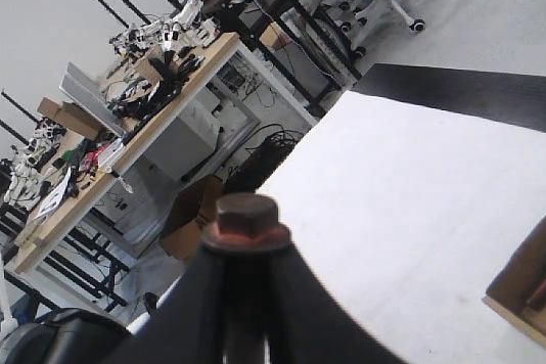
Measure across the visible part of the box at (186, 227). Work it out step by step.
True size: about 42.9 cm
Edges: (173, 257), (210, 174)
Apparent size = sqrt((210 - 173)^2 + (257 - 174)^2) = 91 px
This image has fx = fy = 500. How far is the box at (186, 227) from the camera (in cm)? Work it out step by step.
Distance = focal length * true size / apparent size = 500 * 42.9 / 91 = 235.7 cm
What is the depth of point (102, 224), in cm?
331.9
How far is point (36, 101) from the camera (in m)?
4.644
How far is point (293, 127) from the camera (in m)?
2.813
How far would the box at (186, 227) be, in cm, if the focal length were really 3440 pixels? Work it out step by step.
Distance = focal length * true size / apparent size = 3440 * 42.9 / 91 = 1621.7 cm
